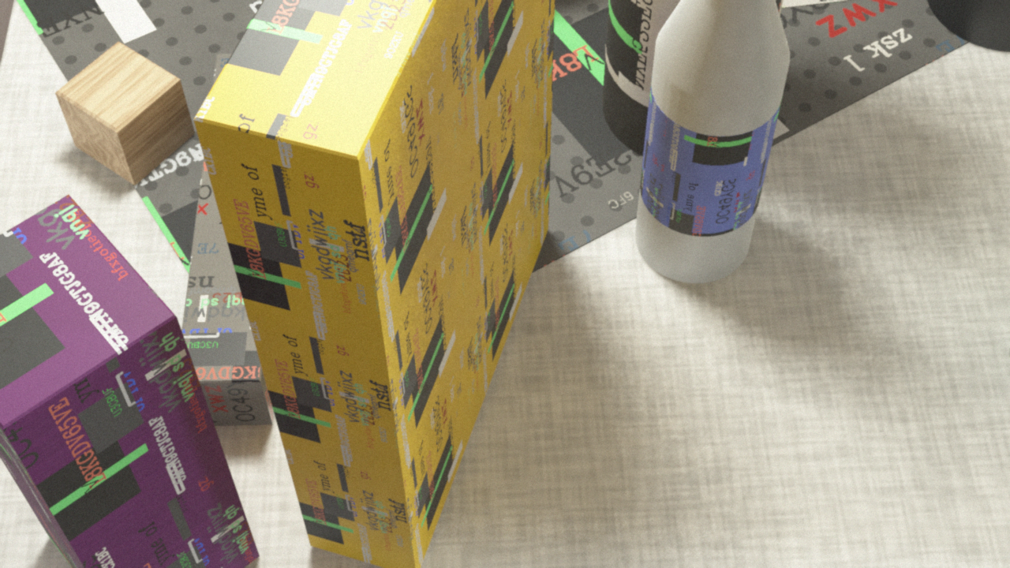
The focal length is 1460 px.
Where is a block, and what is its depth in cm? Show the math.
Pixel: (126, 112)
Opposite edges: (87, 66), (166, 157)
Size in pixels = sqrt((166 - 87)**2 + (157 - 66)**2) = 121 px
Real size ~ 6.3 cm
Depth = focal length * real size / size in pixels = 1460 * 6.3 / 121 = 76.0 cm
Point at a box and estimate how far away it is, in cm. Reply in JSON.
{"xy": [107, 407], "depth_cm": 50.9}
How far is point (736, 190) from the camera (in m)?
0.689
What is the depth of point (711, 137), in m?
0.654
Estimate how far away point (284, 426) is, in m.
0.572
